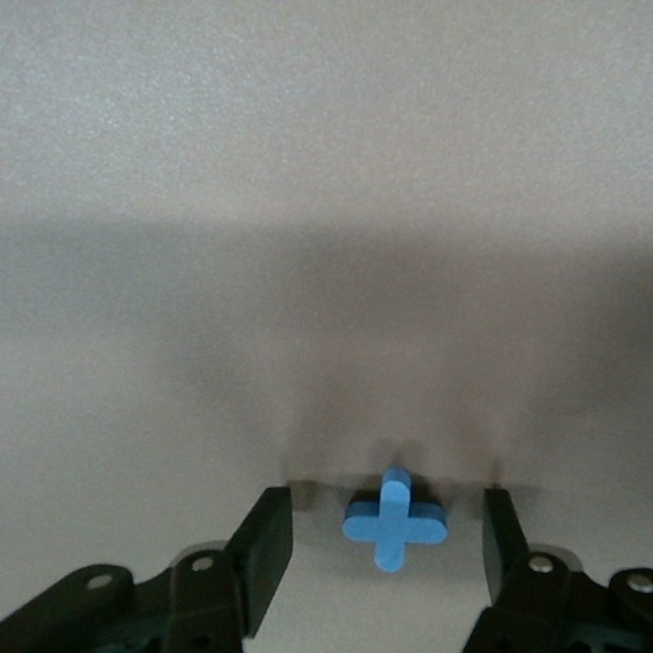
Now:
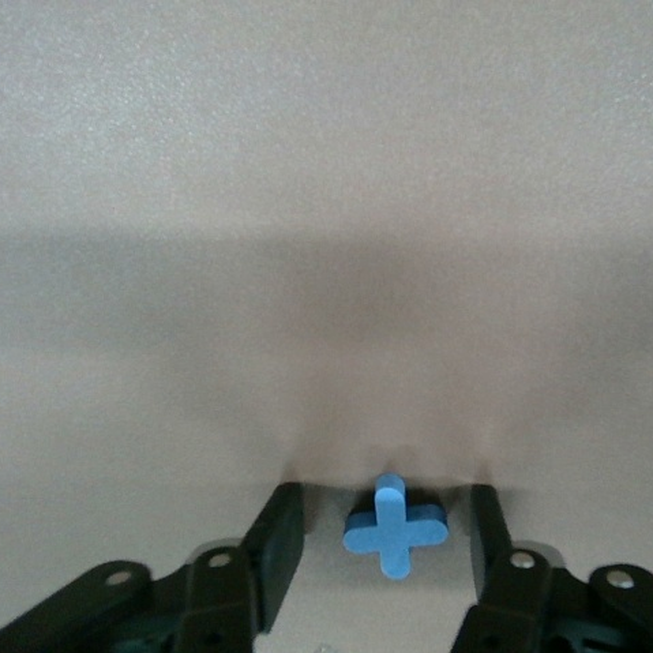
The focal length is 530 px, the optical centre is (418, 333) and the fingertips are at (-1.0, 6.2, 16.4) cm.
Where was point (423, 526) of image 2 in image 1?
[423, 524]
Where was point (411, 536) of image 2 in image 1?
[409, 532]
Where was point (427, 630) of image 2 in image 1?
[417, 621]
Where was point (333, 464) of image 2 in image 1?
[334, 456]
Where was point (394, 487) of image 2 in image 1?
[401, 480]
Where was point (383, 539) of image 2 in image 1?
[382, 531]
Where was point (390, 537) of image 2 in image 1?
[389, 530]
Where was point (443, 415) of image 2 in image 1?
[451, 410]
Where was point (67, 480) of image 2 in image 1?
[64, 473]
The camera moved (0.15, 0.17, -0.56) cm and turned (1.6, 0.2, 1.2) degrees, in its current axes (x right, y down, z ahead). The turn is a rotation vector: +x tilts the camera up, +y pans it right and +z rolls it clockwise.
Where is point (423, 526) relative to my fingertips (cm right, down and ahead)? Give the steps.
In image 1: (423, 524)
Lens distortion: small
Without the rotation = (423, 524) rotated by (-1.6, -0.2, -1.2) degrees = (425, 541)
Parallax in y = 541 - 526 = 15 px
Pixels from centre = 541 - 333 = 208 px
Depth = (focal length * move down - pixels from centre * move ahead) / parallax = (530 * 0.17 - 208 * (-0.56)) / 15 = (90.1 - (-116.48)) / 15 = 206.58 / 15 = 13.8 cm
Right of the camera = (x - centre x) * depth / focal length = (423 - 418) * 13.8 / 530 = 0.1 cm
Down from the camera = (y - centre y) * depth / focal length = (526 - 333) * 13.8 / 530 = 5.0 cm
Offset = (right, down, depth) - fingertips = (0.1, 5.0, 13.8) - (-1.0, 6.2, 16.4) = (1.1, -1.2, -2.6) cm
Between the fingers? maybe
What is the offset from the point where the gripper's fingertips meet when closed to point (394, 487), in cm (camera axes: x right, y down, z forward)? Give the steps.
In image 1: (401, 480)
Lens distortion: small
Without the rotation = (401, 480) rotated by (-1.6, -0.2, -1.2) degrees = (402, 496)
Parallax in y = 496 - 487 = 9 px, too small to triangulate
Depth by eye ≈ 14.6 cm
Right of the camera = (x - centre x) * depth / focal length = (394 - 418) * 14.6 / 530 = -0.7 cm
Down from the camera = (y - centre y) * depth / focal length = (487 - 333) * 14.6 / 530 = 4.2 cm
Offset = (right, down, depth) - fingertips = (-0.7, 4.2, 14.6) - (-1.0, 6.2, 16.4) = (0.3, -2.0, -1.8) cm
Between the fingers? no
